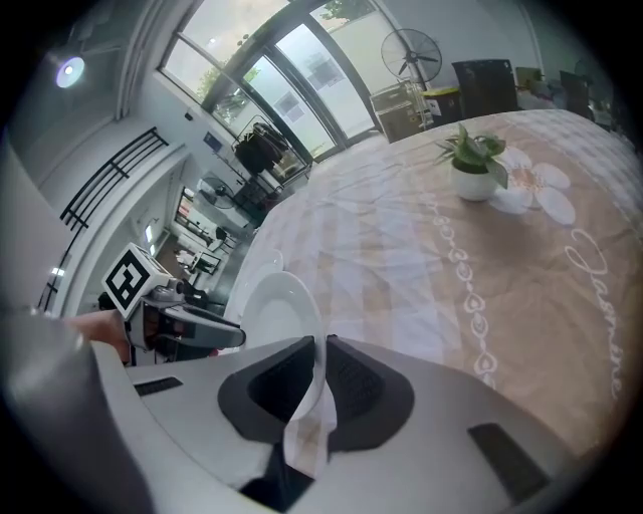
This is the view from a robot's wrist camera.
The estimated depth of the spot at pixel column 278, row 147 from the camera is 234.3 cm.
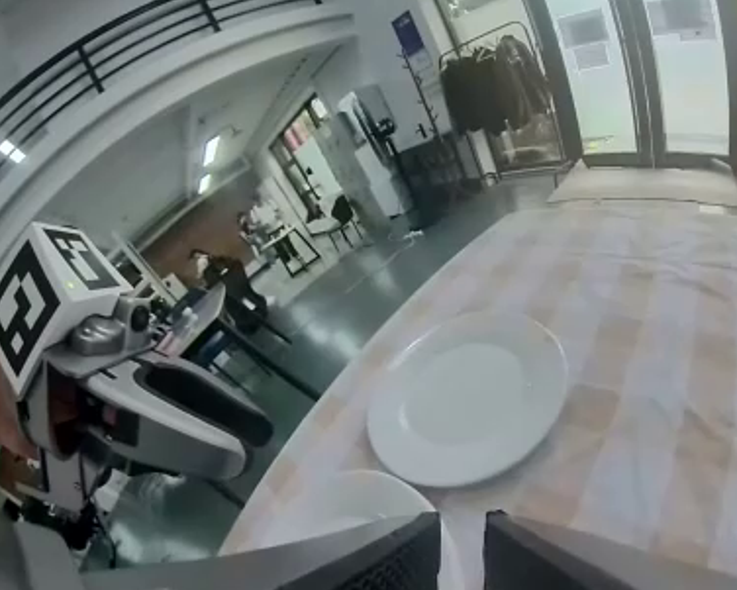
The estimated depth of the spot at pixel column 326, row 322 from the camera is 250.3 cm.
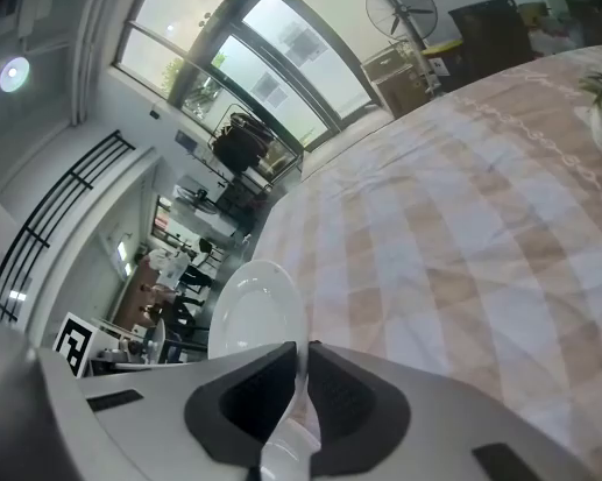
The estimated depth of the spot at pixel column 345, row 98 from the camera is 232.8 cm.
